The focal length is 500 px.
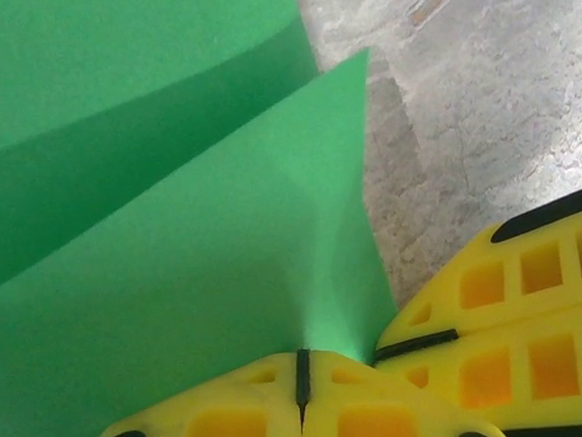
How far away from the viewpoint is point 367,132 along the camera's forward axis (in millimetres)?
95

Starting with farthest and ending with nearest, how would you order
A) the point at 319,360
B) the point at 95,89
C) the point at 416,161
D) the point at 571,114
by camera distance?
the point at 571,114 > the point at 416,161 > the point at 319,360 > the point at 95,89

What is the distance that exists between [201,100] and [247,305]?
33 millimetres

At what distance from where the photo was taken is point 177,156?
70 mm

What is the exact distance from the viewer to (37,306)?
58 millimetres

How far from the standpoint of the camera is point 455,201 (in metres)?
0.12

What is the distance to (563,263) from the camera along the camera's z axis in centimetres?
8.9

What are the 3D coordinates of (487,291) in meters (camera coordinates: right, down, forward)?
(0.040, 0.015, 0.103)

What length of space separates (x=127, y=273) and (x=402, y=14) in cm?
6.9

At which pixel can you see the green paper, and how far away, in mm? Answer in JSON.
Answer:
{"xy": [73, 42], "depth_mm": 57}

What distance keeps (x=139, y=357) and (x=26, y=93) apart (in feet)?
0.12

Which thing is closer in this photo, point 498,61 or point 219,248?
point 219,248

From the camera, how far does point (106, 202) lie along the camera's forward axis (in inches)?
2.56

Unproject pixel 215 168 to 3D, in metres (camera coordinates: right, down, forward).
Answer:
(-0.011, -0.007, 0.070)

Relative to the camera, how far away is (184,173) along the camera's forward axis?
0.220 ft

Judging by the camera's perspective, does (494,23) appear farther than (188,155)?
Yes

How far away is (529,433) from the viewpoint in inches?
2.93

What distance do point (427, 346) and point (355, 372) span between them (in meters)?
0.03
